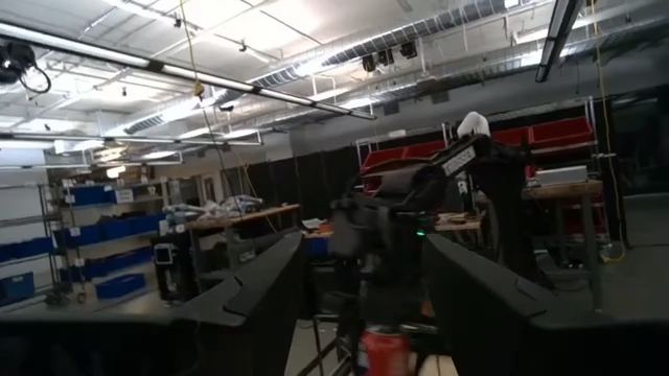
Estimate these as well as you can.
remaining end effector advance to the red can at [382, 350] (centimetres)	20.6
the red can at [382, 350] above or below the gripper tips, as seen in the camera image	below
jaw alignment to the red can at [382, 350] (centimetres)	right by 4.1 / down by 24.9
